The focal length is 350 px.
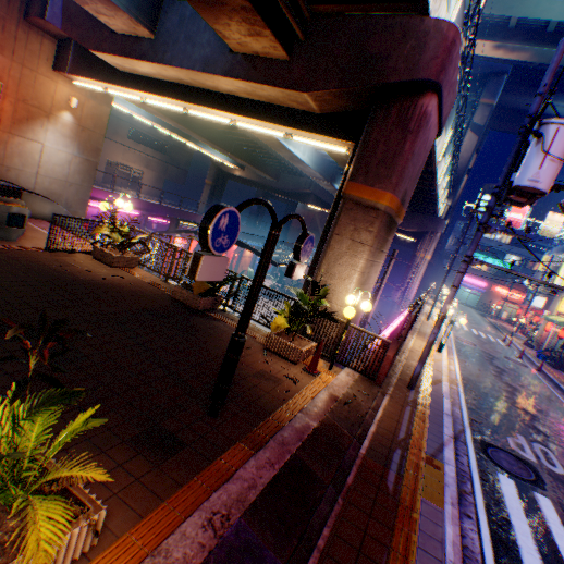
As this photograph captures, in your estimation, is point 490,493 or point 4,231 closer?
point 490,493

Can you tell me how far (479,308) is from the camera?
6439 centimetres

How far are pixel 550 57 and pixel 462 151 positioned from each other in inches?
401

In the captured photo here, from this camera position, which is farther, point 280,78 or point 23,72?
point 23,72

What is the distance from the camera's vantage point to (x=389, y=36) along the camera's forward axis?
9.01 metres

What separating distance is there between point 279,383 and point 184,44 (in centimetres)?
1140

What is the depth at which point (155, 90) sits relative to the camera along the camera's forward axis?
46.6 feet

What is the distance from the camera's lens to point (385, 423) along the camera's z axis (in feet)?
25.2

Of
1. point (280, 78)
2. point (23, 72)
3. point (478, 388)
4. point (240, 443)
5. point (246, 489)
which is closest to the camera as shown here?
point (246, 489)

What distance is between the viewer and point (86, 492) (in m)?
3.09

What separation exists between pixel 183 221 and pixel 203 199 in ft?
84.3

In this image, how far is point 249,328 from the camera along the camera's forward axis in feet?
33.4

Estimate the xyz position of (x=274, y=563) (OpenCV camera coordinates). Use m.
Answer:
(-0.07, 2.95, 3.60)

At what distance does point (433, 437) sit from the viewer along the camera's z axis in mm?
7805

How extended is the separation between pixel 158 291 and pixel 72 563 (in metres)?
8.28

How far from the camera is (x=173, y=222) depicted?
27629mm

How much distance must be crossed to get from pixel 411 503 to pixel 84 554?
453 cm

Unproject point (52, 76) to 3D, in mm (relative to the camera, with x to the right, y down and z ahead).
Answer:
(-10810, -9685, 16849)

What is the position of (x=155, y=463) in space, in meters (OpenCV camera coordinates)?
(-1.54, 2.22, 4.25)

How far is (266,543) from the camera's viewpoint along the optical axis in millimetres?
3737

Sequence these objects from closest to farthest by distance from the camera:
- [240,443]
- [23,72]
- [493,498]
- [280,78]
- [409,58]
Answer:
[240,443] < [493,498] < [409,58] < [280,78] < [23,72]

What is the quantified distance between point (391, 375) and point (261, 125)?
977 cm

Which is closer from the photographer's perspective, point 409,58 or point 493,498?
point 493,498
